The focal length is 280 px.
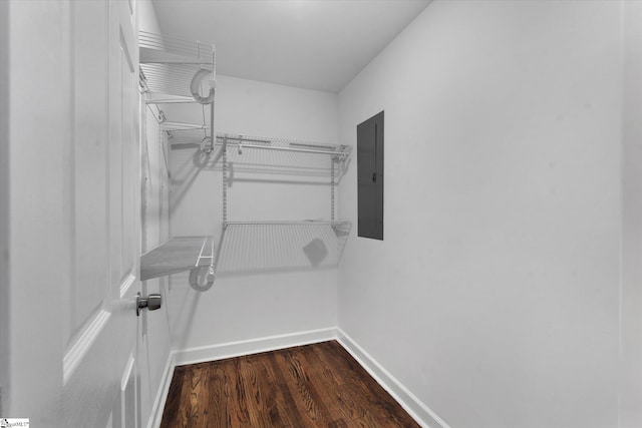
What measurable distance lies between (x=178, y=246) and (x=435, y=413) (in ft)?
5.54

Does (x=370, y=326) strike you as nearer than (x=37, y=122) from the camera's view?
No

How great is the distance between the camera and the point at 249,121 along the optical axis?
2.35m

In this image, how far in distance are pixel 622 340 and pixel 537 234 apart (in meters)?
0.37

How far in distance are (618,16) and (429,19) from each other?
2.98 feet

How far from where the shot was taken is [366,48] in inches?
76.3

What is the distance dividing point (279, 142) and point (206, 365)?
187 cm

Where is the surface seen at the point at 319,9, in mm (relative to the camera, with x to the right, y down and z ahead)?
(-8, -1143, 1557)

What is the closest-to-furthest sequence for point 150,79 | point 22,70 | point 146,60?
point 22,70
point 146,60
point 150,79

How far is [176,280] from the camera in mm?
2129

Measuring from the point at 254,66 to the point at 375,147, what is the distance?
44.6 inches

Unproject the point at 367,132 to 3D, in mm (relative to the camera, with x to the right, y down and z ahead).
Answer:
(358, -624, 2143)

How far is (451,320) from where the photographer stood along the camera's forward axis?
4.56ft

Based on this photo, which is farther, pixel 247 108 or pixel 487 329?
pixel 247 108

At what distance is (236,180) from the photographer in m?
2.31

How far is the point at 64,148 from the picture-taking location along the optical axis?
35 cm

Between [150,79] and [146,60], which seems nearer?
[146,60]

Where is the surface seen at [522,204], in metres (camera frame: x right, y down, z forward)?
(0.78, -0.03, 1.08)

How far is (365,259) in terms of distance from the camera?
2.16 m

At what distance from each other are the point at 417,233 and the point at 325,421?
1.18 meters

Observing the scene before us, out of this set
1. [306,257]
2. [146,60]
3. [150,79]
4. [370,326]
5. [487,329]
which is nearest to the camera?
[146,60]

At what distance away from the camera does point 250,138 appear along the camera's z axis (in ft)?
7.06

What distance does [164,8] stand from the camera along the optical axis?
1.54 meters
